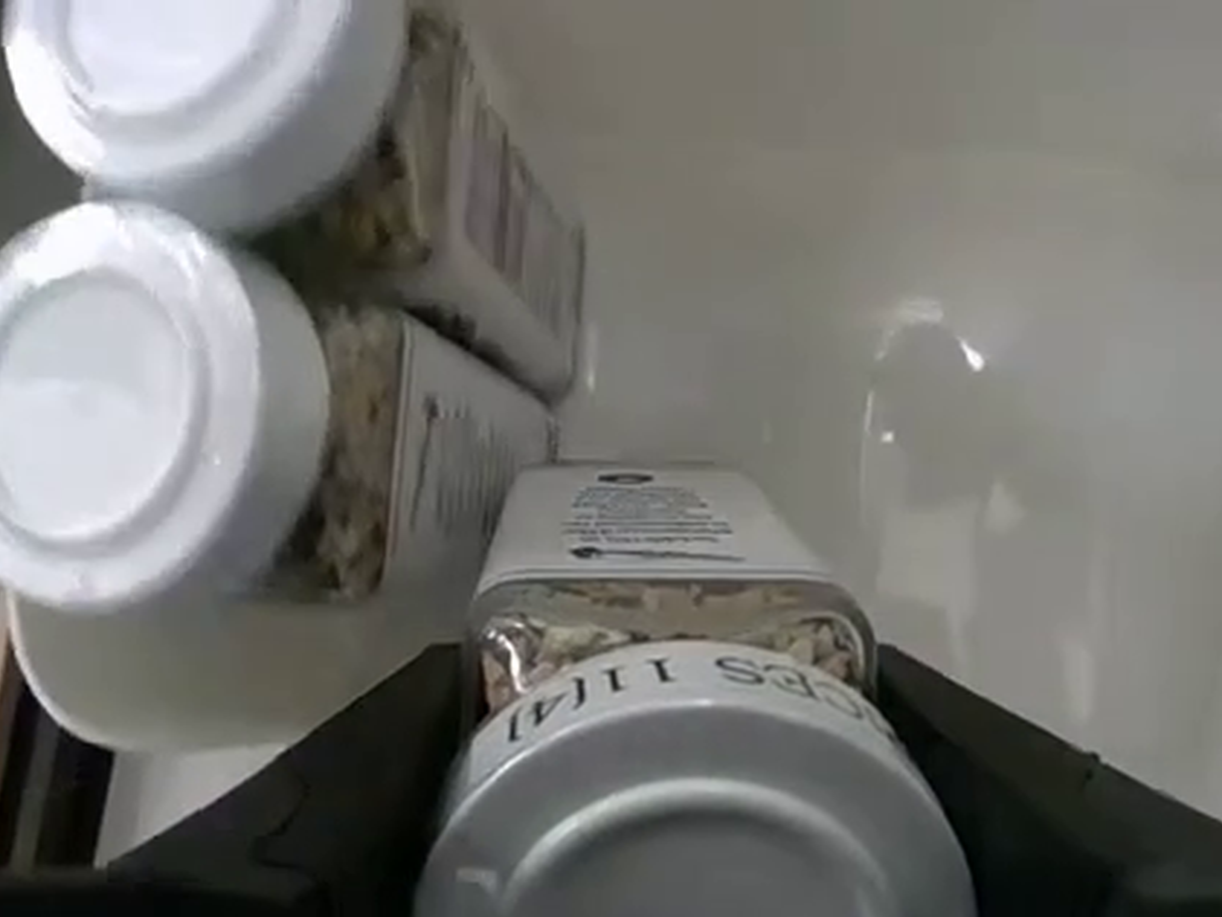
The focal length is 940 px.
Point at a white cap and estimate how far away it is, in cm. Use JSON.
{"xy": [129, 375], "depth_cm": 8.2}
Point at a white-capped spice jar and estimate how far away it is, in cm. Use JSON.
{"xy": [651, 552], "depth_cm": 9.7}
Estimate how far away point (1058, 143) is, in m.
0.167
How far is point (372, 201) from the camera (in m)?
0.112
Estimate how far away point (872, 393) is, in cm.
17.2
